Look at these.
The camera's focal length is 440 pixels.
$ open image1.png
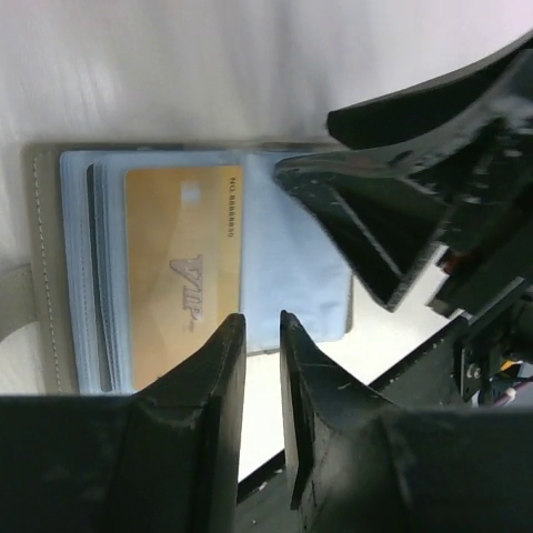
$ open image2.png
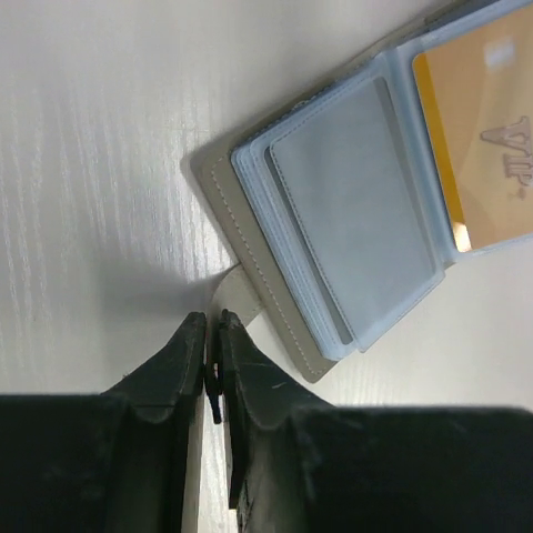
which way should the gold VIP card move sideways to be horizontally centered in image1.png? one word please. Right
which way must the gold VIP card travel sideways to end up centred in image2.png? Left
